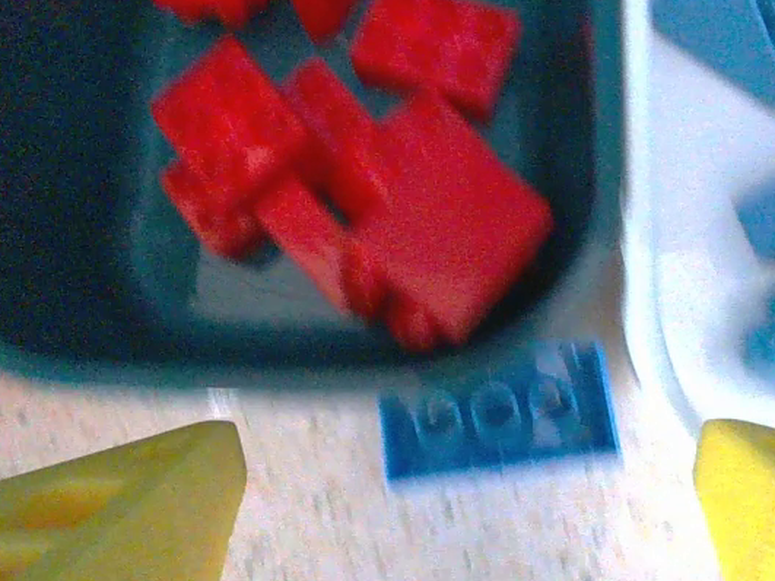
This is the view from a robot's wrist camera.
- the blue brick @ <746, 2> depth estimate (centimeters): 16.7
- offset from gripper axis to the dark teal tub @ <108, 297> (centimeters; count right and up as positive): (-11.1, -2.2)
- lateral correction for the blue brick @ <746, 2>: right
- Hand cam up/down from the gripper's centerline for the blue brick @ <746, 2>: up
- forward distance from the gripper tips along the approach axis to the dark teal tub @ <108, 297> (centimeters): 8.2
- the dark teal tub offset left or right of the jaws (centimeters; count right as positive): -11.1
